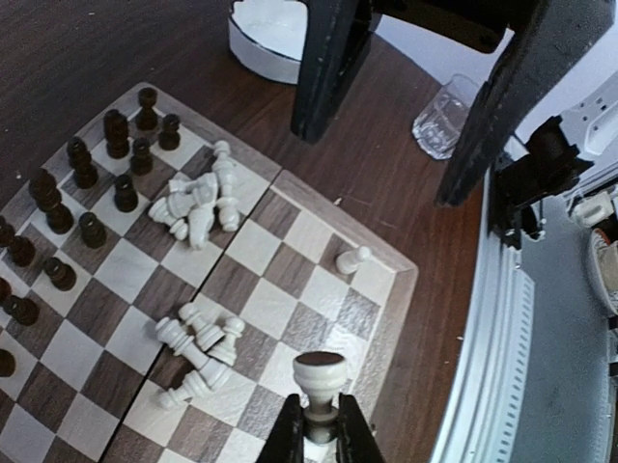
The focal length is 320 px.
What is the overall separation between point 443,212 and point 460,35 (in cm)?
26.3

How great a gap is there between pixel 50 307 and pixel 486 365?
382 mm

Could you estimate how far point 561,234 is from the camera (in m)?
0.51

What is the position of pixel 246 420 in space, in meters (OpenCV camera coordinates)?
(-0.042, 0.105, 0.169)

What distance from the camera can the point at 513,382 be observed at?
309 millimetres

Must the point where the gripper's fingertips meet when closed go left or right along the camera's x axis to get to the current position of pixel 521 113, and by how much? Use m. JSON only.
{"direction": "right", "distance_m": 0.053}

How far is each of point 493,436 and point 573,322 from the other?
29.8cm

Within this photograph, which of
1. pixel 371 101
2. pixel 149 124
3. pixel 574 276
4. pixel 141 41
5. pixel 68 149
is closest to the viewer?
pixel 68 149

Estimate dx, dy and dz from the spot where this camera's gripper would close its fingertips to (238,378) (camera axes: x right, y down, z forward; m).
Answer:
(-0.048, 0.028, 0.084)

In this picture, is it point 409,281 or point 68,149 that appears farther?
point 409,281

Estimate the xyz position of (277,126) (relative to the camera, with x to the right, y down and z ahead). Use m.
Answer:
(-0.038, -0.108, 0.294)

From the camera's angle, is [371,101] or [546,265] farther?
[546,265]

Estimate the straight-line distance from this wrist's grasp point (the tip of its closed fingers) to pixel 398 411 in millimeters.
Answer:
183

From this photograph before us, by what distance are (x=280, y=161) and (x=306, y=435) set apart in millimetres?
233

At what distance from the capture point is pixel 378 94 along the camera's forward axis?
0.39m

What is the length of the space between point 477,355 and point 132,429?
31.5 centimetres

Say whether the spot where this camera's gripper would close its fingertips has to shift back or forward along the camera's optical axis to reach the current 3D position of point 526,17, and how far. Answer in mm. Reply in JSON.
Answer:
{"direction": "back", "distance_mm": 25}

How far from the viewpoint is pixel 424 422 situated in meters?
0.24

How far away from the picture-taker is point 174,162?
208mm

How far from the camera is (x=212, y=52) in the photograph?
0.30 metres

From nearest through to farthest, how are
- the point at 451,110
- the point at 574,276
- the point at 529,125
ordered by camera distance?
the point at 451,110, the point at 574,276, the point at 529,125

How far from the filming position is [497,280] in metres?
0.36

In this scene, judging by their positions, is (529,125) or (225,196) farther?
(529,125)

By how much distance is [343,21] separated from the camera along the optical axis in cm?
7.7

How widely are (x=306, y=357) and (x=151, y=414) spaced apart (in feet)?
0.40

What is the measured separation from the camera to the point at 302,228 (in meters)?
0.23

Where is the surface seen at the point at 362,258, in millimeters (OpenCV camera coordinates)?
(30, 11, 217)
